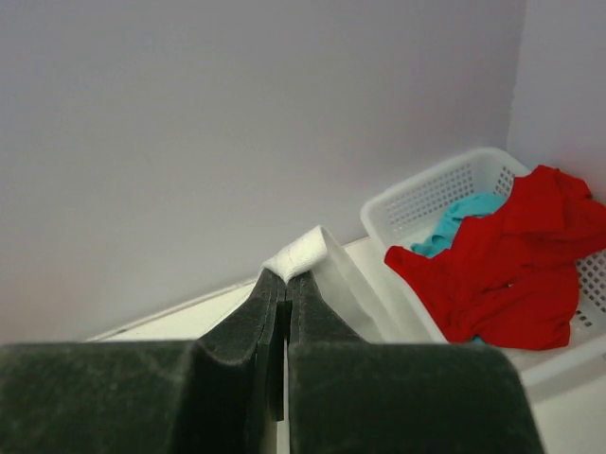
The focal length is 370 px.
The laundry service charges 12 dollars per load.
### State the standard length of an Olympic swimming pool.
An Olympic swimming pool is 50 metres long.

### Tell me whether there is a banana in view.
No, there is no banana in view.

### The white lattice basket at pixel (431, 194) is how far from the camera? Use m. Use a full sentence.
From where the picture was taken, the white lattice basket at pixel (431, 194) is about 0.649 metres away.

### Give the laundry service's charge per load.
12 dollars

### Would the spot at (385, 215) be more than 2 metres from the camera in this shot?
no

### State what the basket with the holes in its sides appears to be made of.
White plastic

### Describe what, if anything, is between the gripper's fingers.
The gripper is holding a piece of white fabric.

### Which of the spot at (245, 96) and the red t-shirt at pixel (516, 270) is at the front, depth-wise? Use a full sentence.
Measured from the camera, the closer of the spot at (245, 96) and the red t-shirt at pixel (516, 270) is the spot at (245, 96).

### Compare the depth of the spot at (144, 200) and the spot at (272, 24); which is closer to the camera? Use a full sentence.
Comparing how far the spot at (144, 200) and the spot at (272, 24) are from the camera, the nearer is the spot at (272, 24).

